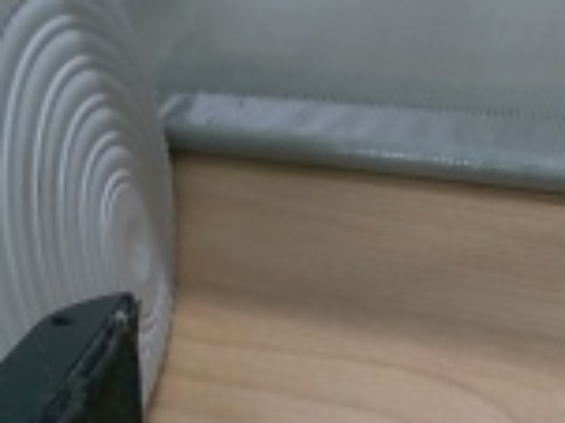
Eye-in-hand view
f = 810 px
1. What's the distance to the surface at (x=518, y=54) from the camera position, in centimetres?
27.5 centimeters
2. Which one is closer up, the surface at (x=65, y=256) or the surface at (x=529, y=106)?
The surface at (x=65, y=256)
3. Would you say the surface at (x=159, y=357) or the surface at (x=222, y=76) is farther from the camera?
The surface at (x=222, y=76)
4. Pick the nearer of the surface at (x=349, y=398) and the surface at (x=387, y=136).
The surface at (x=349, y=398)
